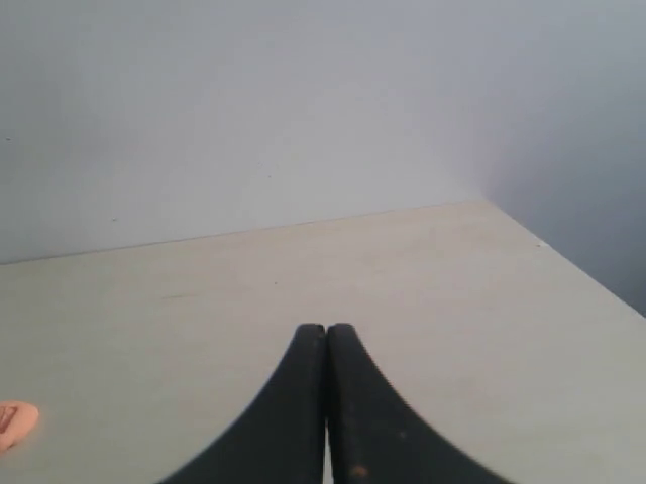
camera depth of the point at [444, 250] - 25.2 inches.
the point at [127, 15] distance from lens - 21.9 inches.
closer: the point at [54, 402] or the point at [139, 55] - The point at [54, 402].
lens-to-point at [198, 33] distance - 22.8 inches.
